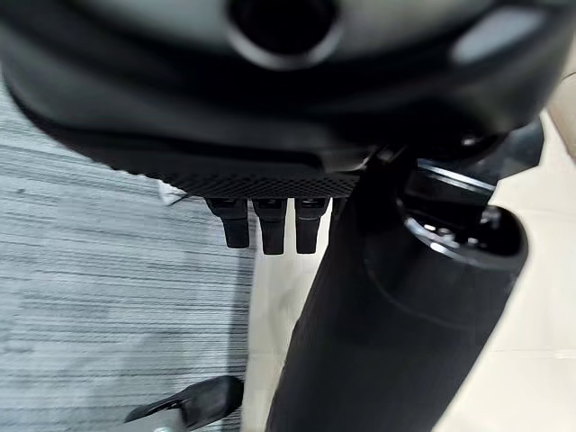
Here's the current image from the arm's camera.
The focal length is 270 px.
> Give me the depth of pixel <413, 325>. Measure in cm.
~7 centimetres
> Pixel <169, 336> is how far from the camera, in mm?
~600 millimetres
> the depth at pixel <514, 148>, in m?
~0.06 metres
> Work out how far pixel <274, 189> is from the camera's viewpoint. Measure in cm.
~9 centimetres
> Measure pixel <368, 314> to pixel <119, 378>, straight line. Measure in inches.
~27 inches
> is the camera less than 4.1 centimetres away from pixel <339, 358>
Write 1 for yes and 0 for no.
0
